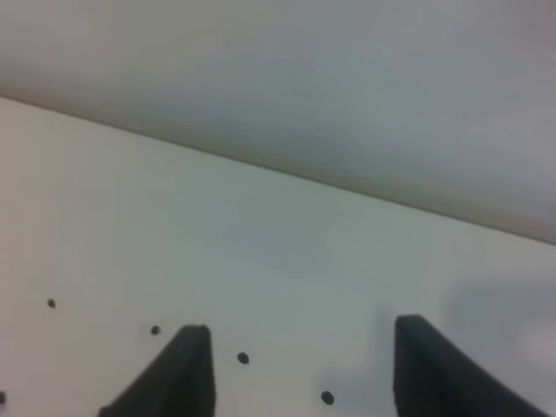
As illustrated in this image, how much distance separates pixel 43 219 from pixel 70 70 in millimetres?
215

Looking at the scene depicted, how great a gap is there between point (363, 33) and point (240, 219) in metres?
0.198

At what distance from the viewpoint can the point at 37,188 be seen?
507mm

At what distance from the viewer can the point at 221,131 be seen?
0.628 m

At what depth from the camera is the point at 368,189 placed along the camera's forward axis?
638 mm

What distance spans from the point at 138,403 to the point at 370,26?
425 mm

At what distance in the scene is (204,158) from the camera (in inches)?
21.22

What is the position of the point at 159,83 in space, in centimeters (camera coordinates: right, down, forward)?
(-13.4, -14.0, 59.2)

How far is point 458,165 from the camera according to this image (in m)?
0.559

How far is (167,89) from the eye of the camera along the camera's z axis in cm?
59.6

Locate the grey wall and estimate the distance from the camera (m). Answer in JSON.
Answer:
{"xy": [347, 87], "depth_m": 0.515}

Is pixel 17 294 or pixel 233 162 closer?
pixel 17 294

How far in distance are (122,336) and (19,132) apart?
25.8cm

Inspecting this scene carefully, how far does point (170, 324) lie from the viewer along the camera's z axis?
43.2 centimetres

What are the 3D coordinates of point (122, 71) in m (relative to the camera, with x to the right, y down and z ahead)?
(-0.174, -0.153, 0.593)

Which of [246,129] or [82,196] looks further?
[246,129]

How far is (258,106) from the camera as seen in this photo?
57.2 centimetres

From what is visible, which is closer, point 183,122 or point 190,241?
point 190,241
